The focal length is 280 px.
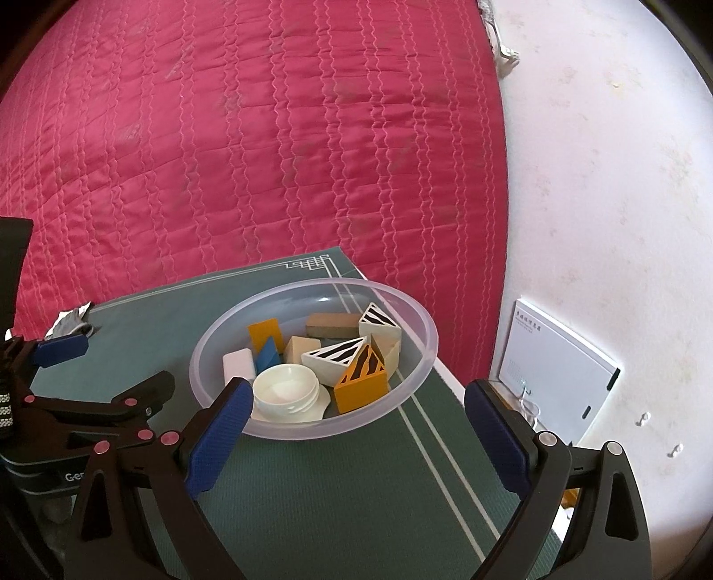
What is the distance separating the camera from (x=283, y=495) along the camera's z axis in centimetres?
13.7

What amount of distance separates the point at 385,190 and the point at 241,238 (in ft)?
1.059

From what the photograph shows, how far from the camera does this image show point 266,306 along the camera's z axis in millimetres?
311

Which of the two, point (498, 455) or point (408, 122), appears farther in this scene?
point (408, 122)

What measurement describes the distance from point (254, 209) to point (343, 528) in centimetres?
54.0

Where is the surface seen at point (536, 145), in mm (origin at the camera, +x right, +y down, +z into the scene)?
(464, -406, 512)

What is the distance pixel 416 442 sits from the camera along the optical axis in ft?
0.554

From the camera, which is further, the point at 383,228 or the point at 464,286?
the point at 464,286

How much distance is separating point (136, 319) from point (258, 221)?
30.8 centimetres

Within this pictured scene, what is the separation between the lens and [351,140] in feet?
1.635

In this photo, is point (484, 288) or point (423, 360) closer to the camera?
point (423, 360)

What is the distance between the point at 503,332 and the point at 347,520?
2.862 feet

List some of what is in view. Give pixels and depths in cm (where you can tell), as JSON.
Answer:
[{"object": "orange striped wedge", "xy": [361, 379], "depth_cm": 18.9}, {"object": "white panel", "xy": [557, 362], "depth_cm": 59.9}, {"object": "green mat", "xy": [312, 491], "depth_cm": 14.0}, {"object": "white wall", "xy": [602, 179]}, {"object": "clear plastic bowl", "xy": [415, 321]}, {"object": "cream jar", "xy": [285, 391], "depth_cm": 19.0}]

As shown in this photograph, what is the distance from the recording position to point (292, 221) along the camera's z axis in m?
0.538

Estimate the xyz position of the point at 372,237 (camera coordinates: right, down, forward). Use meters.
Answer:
(0.033, -0.142, 0.594)

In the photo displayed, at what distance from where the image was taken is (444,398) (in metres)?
0.202

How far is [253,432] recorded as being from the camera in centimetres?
14.9

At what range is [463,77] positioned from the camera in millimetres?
479
